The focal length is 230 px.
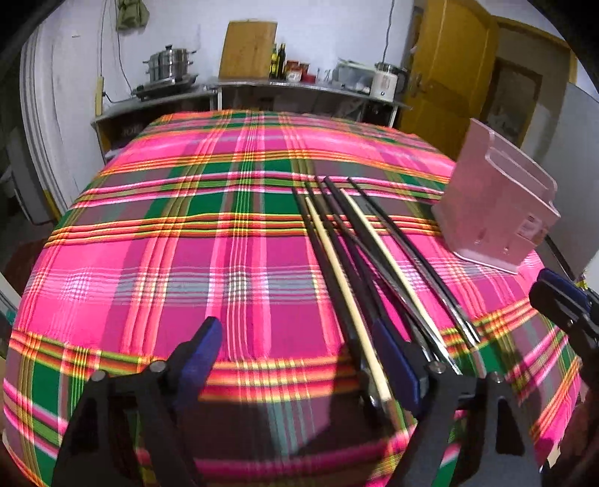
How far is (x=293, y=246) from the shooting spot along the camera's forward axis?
0.626ft

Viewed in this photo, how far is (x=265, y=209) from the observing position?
0.717 ft

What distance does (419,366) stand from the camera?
7.0 centimetres

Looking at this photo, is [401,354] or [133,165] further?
[133,165]

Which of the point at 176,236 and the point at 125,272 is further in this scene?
the point at 176,236

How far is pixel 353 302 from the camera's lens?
15.7 cm

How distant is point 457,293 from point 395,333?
131 millimetres

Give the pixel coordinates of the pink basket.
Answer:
(494,210)

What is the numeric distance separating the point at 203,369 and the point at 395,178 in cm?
32.9

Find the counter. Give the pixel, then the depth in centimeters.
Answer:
(225,270), 16.7 centimeters

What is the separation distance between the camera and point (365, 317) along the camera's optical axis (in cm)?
15.2

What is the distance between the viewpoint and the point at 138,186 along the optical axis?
0.229 meters

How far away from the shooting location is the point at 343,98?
1267 millimetres

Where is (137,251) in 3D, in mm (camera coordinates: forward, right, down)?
(166, -137, -6)

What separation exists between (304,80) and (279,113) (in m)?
1.019

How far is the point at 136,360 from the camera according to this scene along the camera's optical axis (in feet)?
0.361

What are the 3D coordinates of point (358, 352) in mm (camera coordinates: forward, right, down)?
(133, 40, 60)

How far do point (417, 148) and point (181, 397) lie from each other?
0.602 m

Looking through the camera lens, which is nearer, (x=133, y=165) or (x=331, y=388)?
(x=331, y=388)

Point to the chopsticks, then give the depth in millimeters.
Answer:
[359, 262], 183 millimeters
